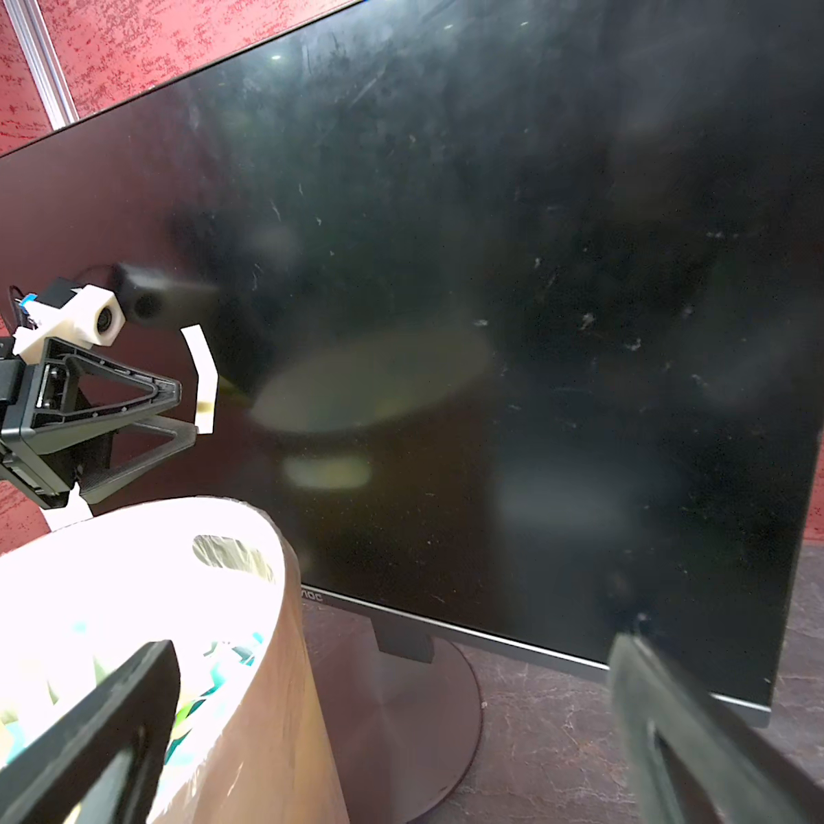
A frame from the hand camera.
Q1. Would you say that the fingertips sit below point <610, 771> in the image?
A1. No

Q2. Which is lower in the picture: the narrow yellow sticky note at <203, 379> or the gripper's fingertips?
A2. The gripper's fingertips

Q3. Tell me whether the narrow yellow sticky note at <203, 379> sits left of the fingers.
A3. Yes

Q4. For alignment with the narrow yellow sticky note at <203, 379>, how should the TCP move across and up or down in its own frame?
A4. 14.0cm to the left; 5.0cm down

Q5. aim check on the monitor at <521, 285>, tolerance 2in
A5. No

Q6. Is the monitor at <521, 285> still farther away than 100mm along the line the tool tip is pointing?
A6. Yes

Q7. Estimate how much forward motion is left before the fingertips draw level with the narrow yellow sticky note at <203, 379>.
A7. 25.3cm

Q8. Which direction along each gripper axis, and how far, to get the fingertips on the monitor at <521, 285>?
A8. 6.3cm to the right; 3.6cm up; 16.4cm forward

